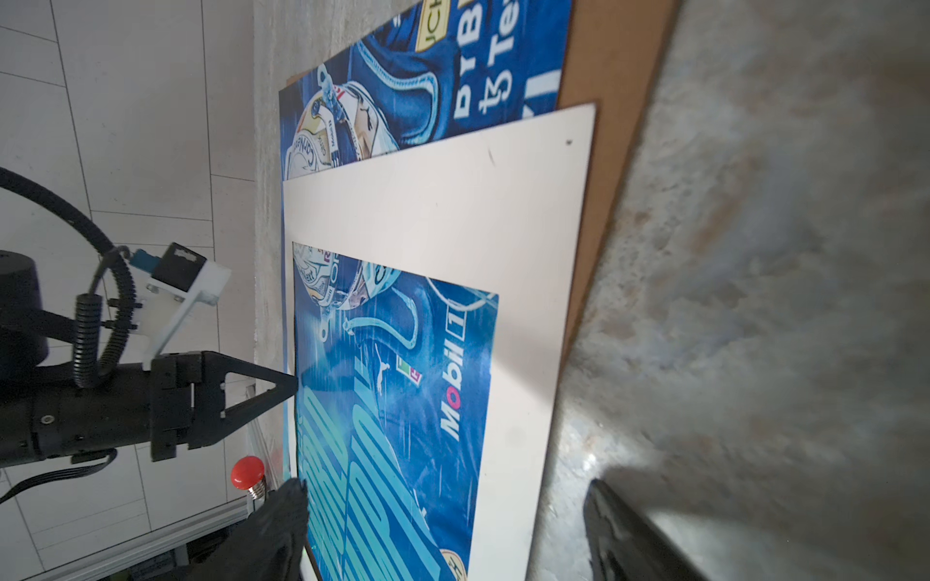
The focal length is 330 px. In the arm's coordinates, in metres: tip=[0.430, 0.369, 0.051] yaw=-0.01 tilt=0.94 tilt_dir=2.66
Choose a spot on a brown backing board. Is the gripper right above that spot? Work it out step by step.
Brown backing board: pixel (618, 76)
Going straight down, the gripper lands at: (515, 459)
Error right in the picture ≈ 0.031 m
Error up in the picture ≈ 0.105 m
Picture right, in the arm's axes = (cos(yaw), sin(yaw)) = (cos(-0.01), sin(-0.01)) = (1.000, -0.010)
Picture up, in the arm's axes = (-sin(yaw), cos(yaw)) = (0.010, 1.000)
Move = error right × picture right + error up × picture up = 0.031 × (1.000, -0.010) + 0.105 × (0.010, 1.000) = (0.032, 0.105) m
New position = tip + move = (0.430, 0.369) + (0.032, 0.105) = (0.462, 0.474) m
Distance to move = √(0.032² + 0.105²) = 0.110 m
Lined up (within 0.02 m)? 0.110 ≥ 0.02, so no
